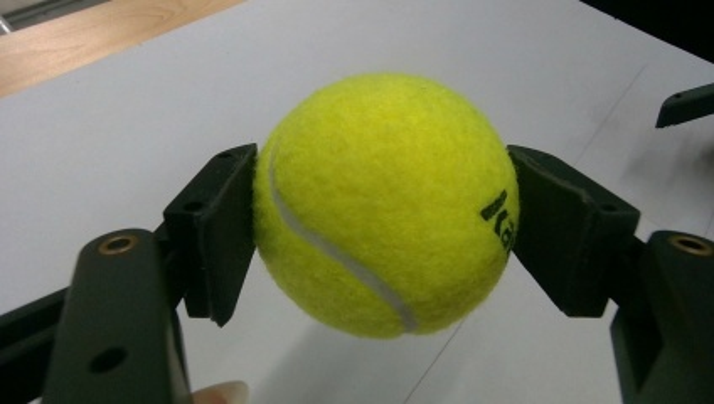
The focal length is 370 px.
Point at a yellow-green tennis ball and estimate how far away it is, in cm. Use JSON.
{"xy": [384, 189], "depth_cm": 5.9}
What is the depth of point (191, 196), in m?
0.076
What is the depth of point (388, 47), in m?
0.312
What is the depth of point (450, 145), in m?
0.062
